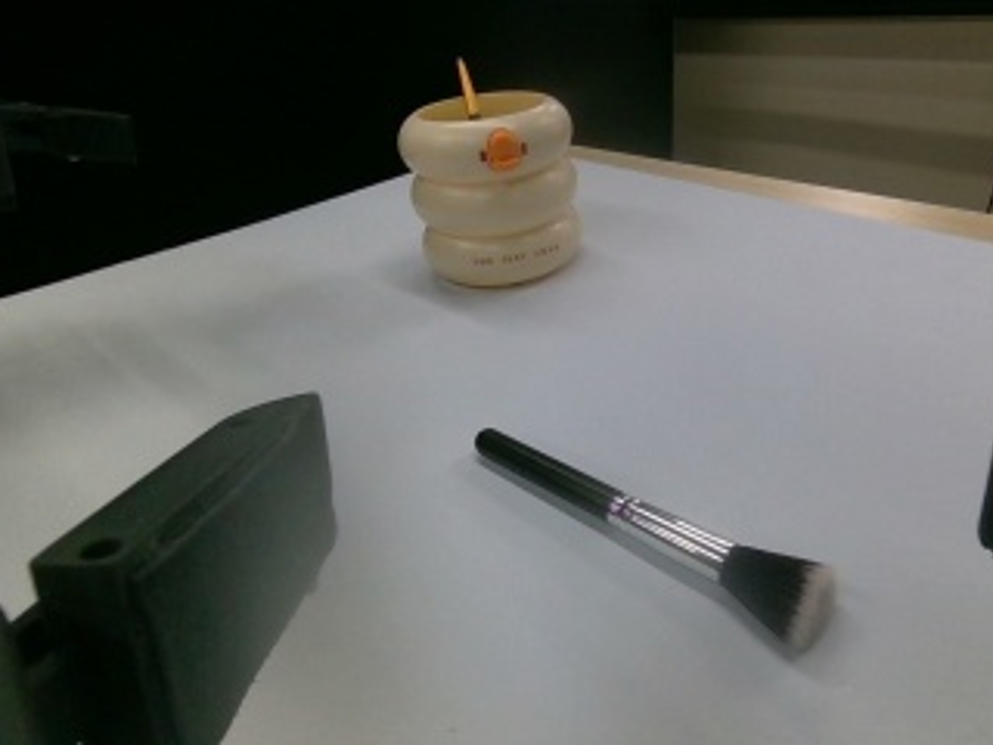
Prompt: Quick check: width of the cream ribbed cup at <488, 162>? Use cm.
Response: 9.5 cm.

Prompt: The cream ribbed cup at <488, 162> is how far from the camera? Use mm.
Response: 363 mm.

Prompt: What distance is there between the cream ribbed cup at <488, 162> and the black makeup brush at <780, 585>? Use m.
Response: 0.269 m.

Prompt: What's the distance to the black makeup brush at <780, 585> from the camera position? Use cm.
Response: 18.7 cm.

